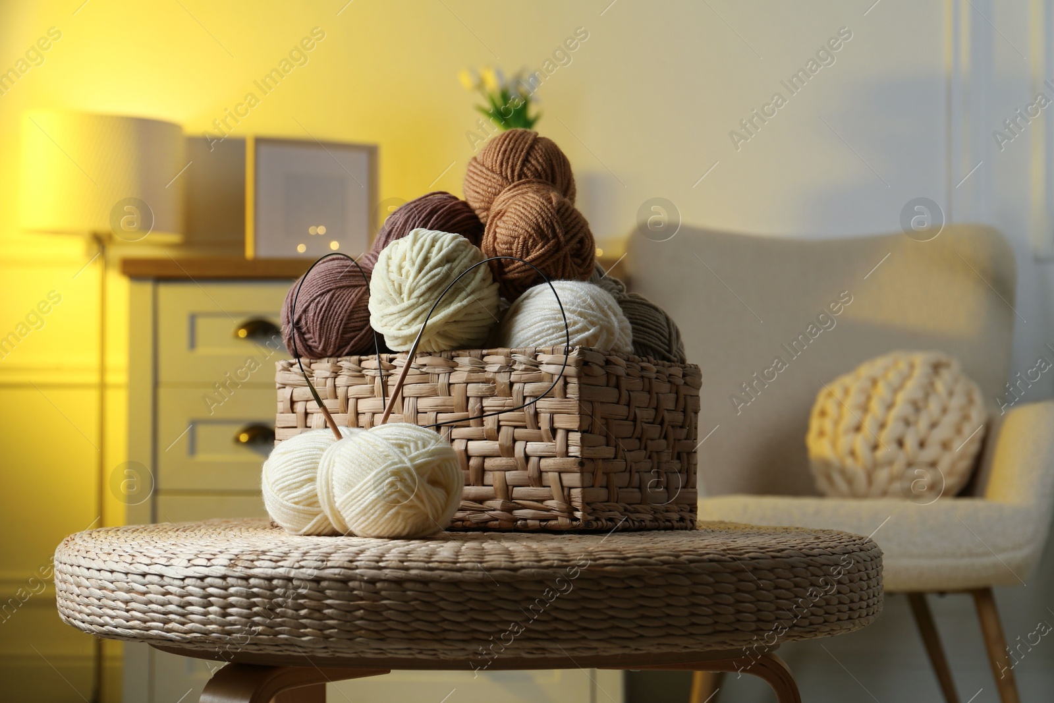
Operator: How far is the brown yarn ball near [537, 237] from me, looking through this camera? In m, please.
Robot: 1.076m.
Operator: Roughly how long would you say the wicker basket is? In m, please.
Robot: 0.316m.
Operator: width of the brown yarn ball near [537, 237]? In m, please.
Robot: 0.090m.
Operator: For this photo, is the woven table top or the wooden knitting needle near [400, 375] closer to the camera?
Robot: The woven table top.
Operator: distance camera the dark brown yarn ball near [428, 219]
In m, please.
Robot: 1.117m.
